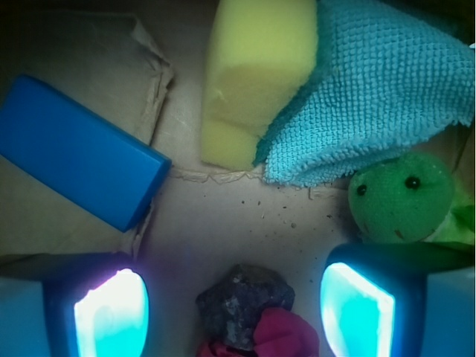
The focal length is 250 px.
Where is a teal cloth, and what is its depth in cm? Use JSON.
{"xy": [399, 83], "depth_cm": 7.1}
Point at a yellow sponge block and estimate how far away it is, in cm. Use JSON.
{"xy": [263, 40], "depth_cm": 5.6}
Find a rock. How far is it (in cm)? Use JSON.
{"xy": [232, 306], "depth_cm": 9.0}
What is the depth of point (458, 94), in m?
0.064
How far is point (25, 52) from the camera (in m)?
0.093
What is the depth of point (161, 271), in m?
0.107
